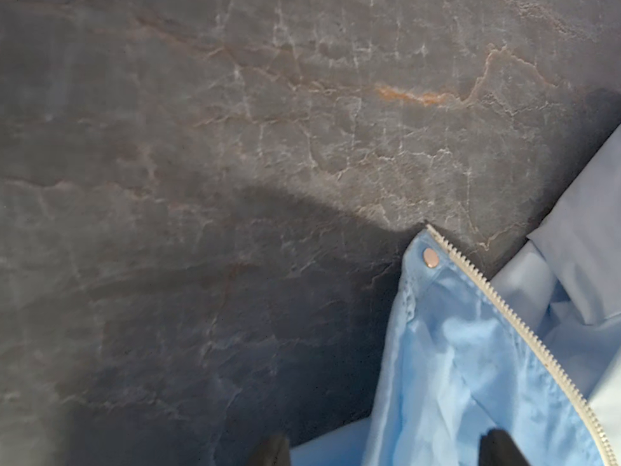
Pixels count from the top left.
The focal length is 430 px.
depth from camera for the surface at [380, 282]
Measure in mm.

The depth is 230 mm.

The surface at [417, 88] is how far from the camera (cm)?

22.8 cm or so.

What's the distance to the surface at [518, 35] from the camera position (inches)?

Around 10.7 in.

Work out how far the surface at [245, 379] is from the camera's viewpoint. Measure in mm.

The depth is 195 mm.

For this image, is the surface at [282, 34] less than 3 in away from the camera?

no

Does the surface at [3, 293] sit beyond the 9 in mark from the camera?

no

